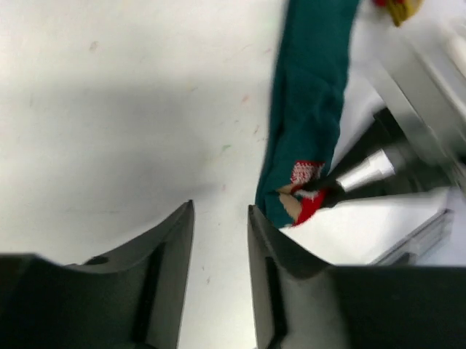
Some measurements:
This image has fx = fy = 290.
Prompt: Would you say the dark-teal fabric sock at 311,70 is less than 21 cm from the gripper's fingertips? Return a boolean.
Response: true

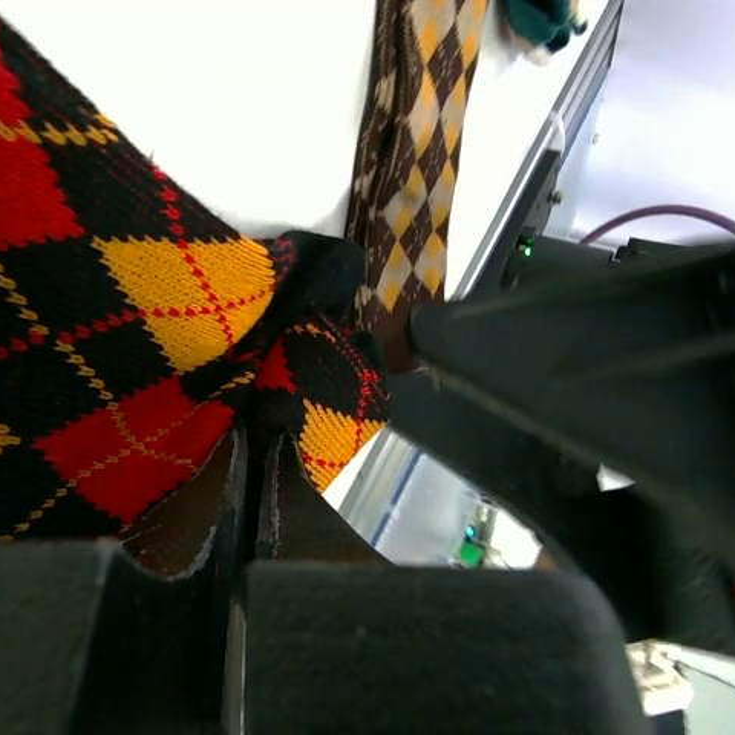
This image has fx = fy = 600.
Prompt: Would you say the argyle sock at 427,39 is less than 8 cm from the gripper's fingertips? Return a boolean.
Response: false

